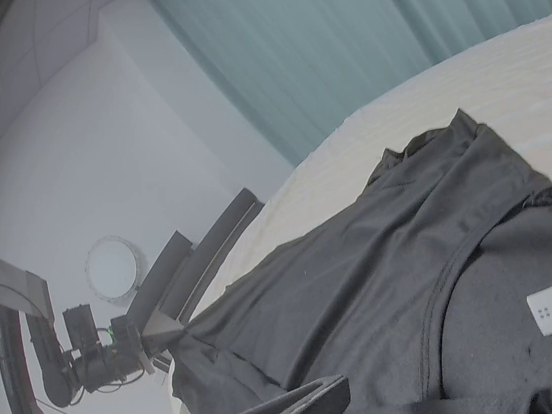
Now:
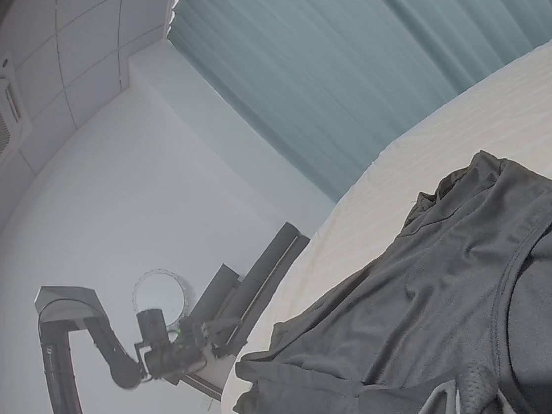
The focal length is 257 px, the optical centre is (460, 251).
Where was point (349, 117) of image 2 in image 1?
[317, 79]
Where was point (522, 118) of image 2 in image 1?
[493, 93]
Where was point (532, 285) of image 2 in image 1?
[477, 284]
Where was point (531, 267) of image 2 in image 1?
[478, 262]
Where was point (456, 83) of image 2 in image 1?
[433, 56]
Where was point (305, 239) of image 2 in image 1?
[260, 206]
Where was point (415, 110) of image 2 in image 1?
[387, 78]
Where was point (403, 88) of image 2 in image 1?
[376, 54]
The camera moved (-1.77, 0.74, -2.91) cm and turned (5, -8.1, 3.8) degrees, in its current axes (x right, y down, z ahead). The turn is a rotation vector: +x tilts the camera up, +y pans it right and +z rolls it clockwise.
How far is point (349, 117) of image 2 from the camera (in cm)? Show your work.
Match in image 1: (317, 79)
Lens distortion: too large to triangulate
Estimated depth ≈ 159.5 cm
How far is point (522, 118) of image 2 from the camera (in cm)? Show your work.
Match in image 1: (493, 93)
Lens distortion: too large to triangulate
Estimated depth ≈ 39.2 cm
